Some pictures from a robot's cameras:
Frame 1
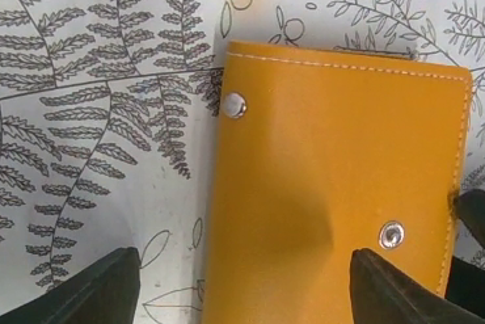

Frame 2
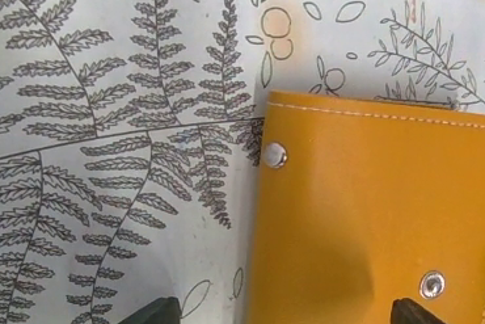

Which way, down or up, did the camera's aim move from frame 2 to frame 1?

down

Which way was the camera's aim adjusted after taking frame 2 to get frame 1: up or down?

down

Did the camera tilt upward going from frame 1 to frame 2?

yes

